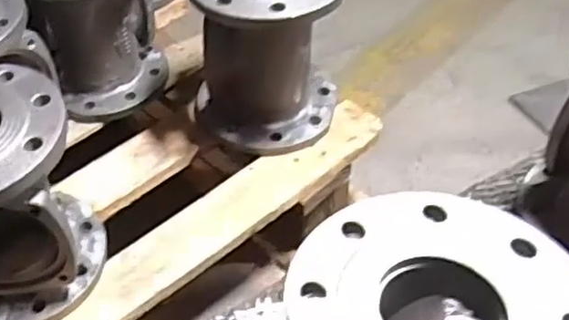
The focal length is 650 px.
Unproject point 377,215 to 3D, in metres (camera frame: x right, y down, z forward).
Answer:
(0.066, 0.040, 0.486)

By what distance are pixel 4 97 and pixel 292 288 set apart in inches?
14.15

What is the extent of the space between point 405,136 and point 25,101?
0.728 meters

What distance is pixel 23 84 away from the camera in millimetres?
630

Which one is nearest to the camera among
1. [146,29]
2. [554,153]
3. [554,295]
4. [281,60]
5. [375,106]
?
[554,295]

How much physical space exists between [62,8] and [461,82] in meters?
0.752

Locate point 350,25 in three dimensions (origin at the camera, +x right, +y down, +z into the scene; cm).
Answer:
(13.2, -27.2, 135.7)

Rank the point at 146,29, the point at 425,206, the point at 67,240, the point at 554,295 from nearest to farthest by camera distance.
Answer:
the point at 554,295 < the point at 425,206 < the point at 67,240 < the point at 146,29

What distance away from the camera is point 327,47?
4.369 feet

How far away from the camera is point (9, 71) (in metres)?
0.649

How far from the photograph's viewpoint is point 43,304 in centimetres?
69.2

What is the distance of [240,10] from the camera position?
0.721m

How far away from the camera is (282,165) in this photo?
2.846 feet

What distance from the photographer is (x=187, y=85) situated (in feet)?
3.200

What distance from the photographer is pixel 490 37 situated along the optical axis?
1.336 metres

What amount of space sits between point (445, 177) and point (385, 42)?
13.02 inches

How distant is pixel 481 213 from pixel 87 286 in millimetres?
433

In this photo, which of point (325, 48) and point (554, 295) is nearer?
point (554, 295)

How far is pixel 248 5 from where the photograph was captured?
728mm

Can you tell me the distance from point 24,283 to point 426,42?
0.924 meters

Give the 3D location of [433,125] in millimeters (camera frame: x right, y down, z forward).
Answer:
(262, -61, 1207)

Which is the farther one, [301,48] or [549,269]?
[301,48]

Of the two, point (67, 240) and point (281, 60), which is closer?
point (67, 240)
